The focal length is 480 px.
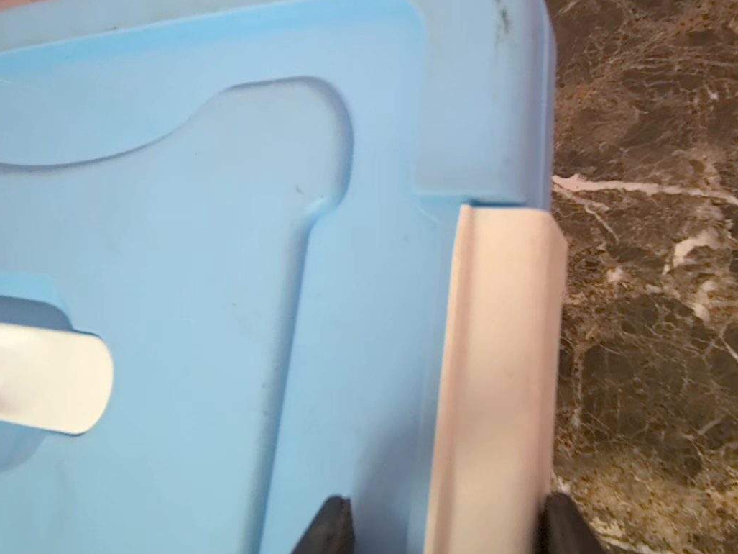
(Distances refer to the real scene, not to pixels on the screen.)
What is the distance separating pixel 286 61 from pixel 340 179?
40 mm

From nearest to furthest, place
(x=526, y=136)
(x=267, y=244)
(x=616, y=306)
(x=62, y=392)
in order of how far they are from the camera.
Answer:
(x=526, y=136) → (x=267, y=244) → (x=62, y=392) → (x=616, y=306)

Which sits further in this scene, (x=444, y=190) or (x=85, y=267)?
(x=85, y=267)

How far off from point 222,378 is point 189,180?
5.2 centimetres

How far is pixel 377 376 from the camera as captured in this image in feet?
0.339

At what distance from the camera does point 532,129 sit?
0.098 m

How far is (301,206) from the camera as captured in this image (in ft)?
0.391

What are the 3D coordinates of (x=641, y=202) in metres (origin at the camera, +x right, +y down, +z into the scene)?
(0.149, -0.038, 0.242)

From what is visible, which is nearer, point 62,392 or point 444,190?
point 444,190

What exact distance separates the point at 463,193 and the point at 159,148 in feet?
0.314

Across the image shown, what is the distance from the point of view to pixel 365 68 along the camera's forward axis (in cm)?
11.9

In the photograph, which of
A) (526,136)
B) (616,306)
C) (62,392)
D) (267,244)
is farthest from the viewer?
(616,306)

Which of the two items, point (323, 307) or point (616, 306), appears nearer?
point (323, 307)

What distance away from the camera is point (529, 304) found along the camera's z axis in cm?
8.9

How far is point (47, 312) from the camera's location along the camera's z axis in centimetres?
15.8

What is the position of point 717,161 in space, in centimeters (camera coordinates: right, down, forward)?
(18.3, -5.7, 22.6)

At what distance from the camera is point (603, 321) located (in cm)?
24.3

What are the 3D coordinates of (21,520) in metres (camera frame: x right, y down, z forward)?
(-0.088, 0.058, 0.144)

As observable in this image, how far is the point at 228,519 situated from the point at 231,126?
0.296 feet

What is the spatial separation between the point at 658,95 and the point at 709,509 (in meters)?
0.200

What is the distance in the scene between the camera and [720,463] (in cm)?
20.9

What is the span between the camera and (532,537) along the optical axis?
8.5 centimetres

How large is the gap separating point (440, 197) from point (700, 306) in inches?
7.69
